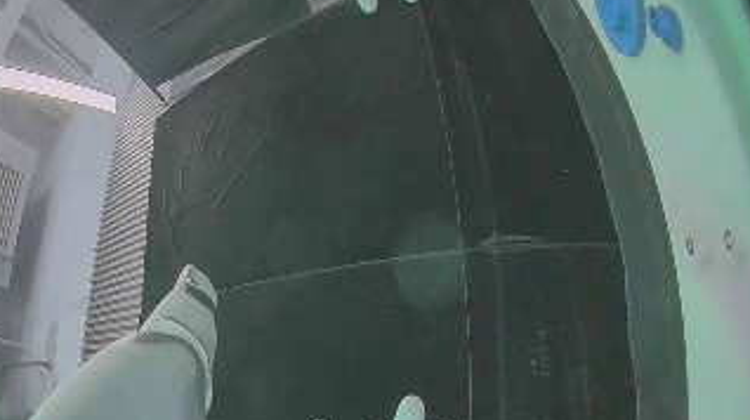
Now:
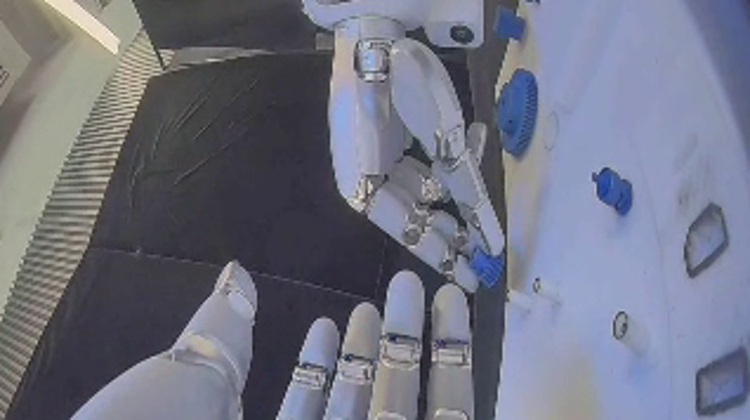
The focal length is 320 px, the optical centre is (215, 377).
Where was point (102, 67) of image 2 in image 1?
[107, 129]
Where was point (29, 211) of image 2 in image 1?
[77, 293]
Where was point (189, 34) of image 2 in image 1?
[181, 58]
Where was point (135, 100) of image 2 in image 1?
[148, 146]
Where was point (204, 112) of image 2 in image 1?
[220, 127]
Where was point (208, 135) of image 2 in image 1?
[232, 149]
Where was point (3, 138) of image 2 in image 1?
[35, 234]
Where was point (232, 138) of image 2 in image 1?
[257, 141]
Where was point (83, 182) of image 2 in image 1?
[122, 246]
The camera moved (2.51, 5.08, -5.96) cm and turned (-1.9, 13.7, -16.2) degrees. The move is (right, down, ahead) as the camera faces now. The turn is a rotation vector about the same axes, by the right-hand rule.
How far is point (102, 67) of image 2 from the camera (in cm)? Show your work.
Same point in image 1: (107, 129)
Lens distortion: too large to triangulate
Depth ≈ 150.5 cm
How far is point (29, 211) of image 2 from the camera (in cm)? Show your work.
Same point in image 1: (77, 293)
Lens distortion: too large to triangulate
Depth ≈ 147.9 cm
